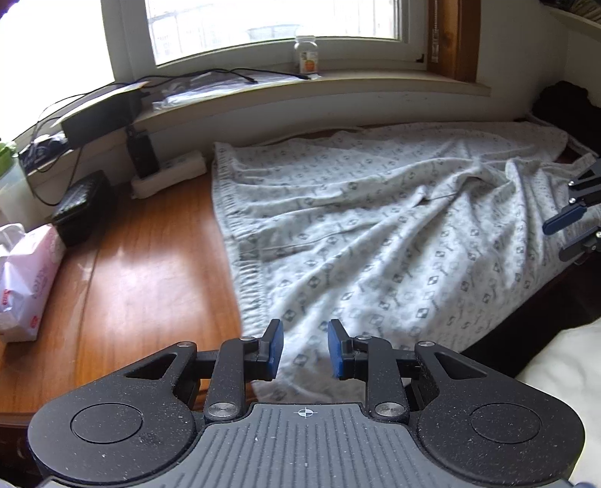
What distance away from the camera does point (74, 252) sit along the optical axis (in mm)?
334

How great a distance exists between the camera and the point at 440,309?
0.714 feet

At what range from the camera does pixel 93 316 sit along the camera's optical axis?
252mm

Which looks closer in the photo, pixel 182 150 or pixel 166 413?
pixel 166 413

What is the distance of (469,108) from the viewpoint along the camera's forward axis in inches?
23.27

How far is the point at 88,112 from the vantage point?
329mm

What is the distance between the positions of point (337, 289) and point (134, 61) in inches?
23.14

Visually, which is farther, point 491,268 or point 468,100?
point 468,100

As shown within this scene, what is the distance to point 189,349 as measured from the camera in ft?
0.282

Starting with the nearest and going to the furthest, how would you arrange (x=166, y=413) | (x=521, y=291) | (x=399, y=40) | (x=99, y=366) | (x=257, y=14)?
1. (x=166, y=413)
2. (x=99, y=366)
3. (x=521, y=291)
4. (x=257, y=14)
5. (x=399, y=40)

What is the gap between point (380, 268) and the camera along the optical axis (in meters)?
0.242

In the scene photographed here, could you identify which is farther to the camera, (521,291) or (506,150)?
(506,150)

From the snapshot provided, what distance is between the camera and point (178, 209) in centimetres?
37.8

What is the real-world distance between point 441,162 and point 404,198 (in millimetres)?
95

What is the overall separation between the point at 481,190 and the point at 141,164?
52.4 centimetres

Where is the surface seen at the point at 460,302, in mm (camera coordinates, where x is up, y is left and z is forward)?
(-52, -146, 225)

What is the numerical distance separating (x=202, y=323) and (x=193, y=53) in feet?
1.800

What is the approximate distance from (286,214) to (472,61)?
0.630 metres

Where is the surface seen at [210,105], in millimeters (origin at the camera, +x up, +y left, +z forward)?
(229, 149, 411)

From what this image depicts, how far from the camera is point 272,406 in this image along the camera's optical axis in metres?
0.059

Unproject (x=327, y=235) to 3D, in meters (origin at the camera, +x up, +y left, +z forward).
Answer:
(0.009, -0.029, 0.302)

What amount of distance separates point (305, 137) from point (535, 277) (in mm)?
450

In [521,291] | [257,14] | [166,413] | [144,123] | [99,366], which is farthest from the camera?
[257,14]
